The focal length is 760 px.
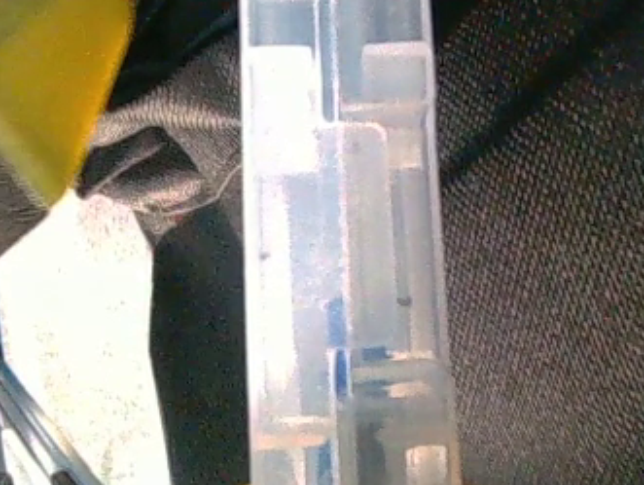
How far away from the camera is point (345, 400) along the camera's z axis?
0.06 meters

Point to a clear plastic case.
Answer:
(339, 197)

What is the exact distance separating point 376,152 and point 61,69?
0.223 ft

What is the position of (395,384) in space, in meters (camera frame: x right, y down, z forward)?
(0.006, 0.011, 0.061)

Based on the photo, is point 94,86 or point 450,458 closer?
point 450,458

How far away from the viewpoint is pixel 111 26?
12.3 centimetres

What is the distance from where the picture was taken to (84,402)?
0.50 meters

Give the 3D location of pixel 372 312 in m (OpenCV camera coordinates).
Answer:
(0.004, 0.006, 0.063)

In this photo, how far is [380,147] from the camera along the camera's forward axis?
0.07 metres

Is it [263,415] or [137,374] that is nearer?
[263,415]

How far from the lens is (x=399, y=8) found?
0.07 m

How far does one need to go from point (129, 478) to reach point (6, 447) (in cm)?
38.0

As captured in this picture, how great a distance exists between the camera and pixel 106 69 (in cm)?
12.5

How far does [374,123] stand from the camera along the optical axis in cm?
6.7

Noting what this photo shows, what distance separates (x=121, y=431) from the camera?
44.3 cm

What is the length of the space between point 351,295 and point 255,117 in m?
0.02

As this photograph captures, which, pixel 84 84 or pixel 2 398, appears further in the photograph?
pixel 2 398
